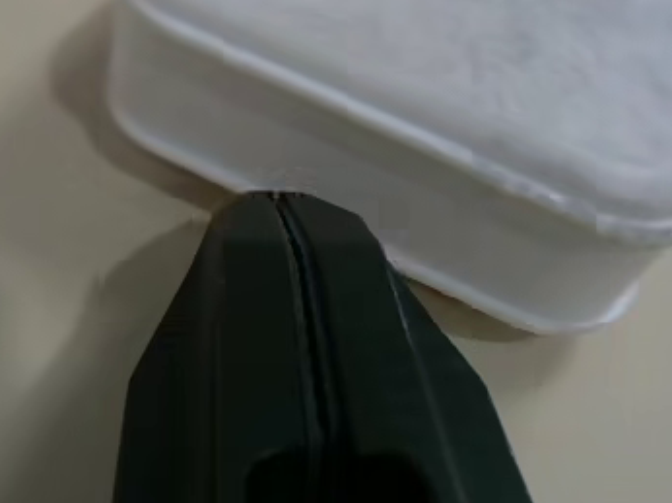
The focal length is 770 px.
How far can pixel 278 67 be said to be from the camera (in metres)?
0.090

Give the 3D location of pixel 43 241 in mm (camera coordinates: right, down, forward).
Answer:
(-38, -1, 97)

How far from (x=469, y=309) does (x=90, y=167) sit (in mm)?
56

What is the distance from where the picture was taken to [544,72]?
102 millimetres

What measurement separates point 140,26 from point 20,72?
0.034 m

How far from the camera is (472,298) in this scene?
0.101 meters

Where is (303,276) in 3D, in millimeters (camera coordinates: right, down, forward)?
(-3, 2, 71)

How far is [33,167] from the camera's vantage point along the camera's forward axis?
10.3 centimetres

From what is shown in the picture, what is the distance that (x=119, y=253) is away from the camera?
0.324 ft

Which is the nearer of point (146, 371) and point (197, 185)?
point (146, 371)

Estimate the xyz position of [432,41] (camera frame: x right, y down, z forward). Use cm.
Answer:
(1.2, -2.7, 9.8)

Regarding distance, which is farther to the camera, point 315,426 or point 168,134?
point 168,134

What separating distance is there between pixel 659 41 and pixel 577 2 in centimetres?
1.3

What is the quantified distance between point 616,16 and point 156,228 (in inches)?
2.97

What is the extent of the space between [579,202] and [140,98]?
0.056 m

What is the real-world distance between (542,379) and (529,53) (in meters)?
0.043

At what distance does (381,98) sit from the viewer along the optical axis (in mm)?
90

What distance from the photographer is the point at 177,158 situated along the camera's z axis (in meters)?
0.103

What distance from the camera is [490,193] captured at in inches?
3.64

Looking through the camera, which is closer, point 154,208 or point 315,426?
point 315,426

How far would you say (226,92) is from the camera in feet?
0.306
